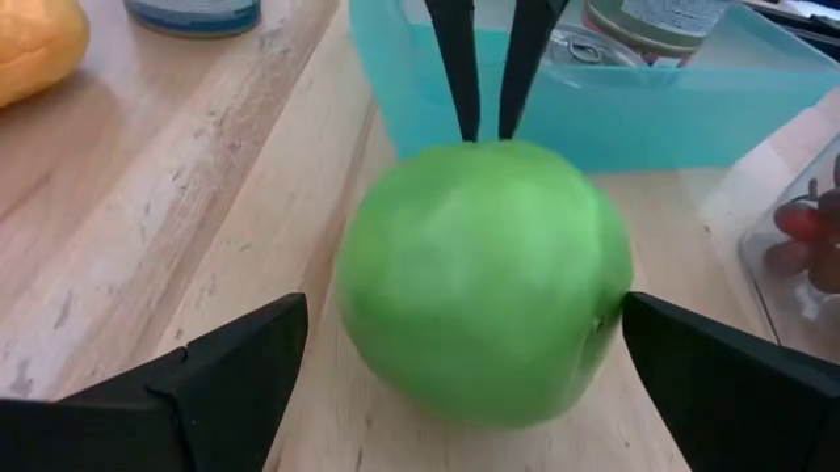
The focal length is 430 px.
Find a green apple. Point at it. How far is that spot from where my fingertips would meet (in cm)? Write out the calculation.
Where the fingertips would meet: pixel (464, 310), depth ≈ 10.9 cm
Green apple: pixel (482, 278), depth ≈ 9.1 cm
Ahead = object depth − fingertip depth = 9.1 − 10.9 = -1.8 cm
Right of the fingertips ≈ 0.2 cm
Down from the fingertips ≈ -1.0 cm
Straight-line distance = √(ahead² + right² + down²) = √((-1.8)² + 0.2² + (-1.0)²) = 2.1 cm
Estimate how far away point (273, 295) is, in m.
0.153
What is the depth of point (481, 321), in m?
0.091
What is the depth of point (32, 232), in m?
0.149
